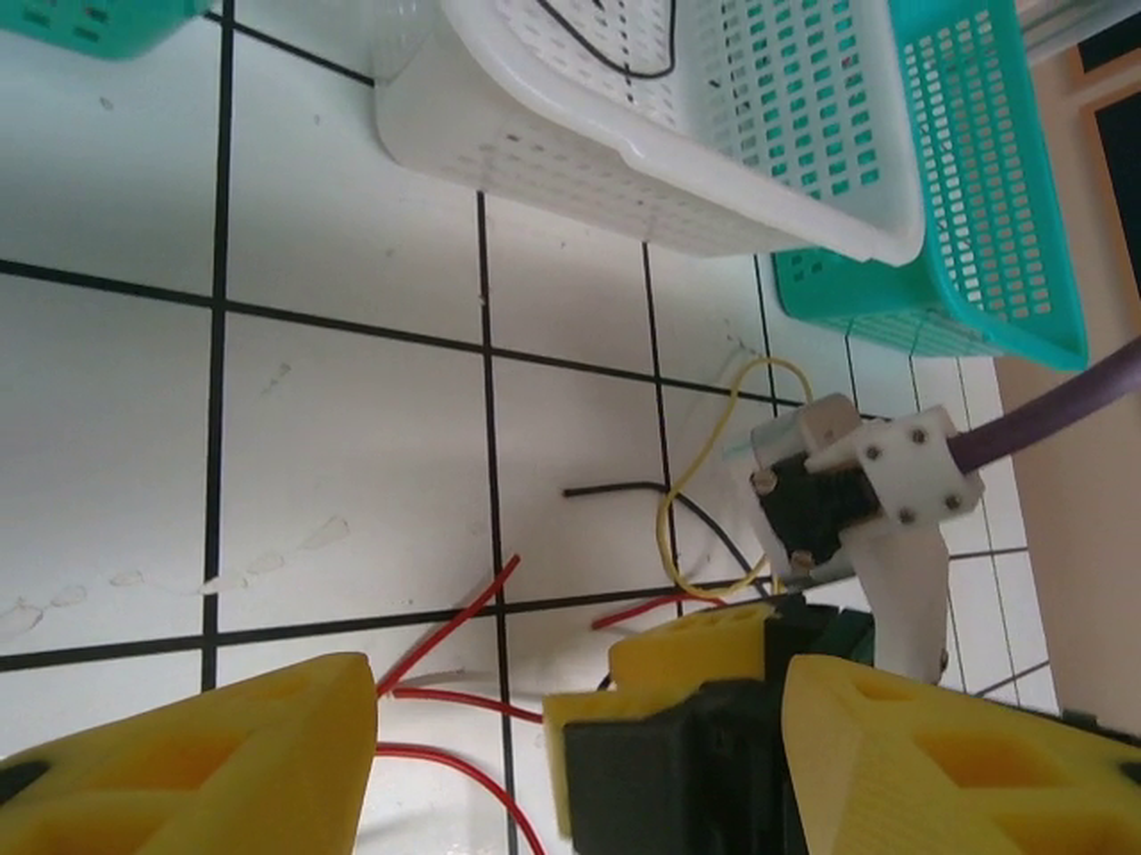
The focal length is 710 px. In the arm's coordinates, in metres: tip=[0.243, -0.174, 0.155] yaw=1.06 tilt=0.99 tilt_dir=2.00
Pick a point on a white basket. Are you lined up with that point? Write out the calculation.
White basket: at (771, 146)
Spot straight below the gripper: (227, 658)
Error right in the image ≈ 0.219 m
Error up in the image ≈ 0.253 m
Image right, in the arm's axes = (cos(yaw), sin(yaw)) = (cos(1.06), sin(1.06)) = (0.489, 0.872)
Image up, in the arm's axes = (-sin(yaw), cos(yaw)) = (-0.872, 0.489)
Move = error right × image right + error up × image up = 0.219 × (0.489, 0.872) + 0.253 × (-0.872, 0.489) = (-0.114, 0.315) m
New position = tip + move = (0.243, -0.174) + (-0.114, 0.315) = (0.129, 0.141) m
Distance to move = √((-0.114)² + 0.315²) = 0.335 m
Lined up (within 0.02 m)? 0.335 ≥ 0.02, so no
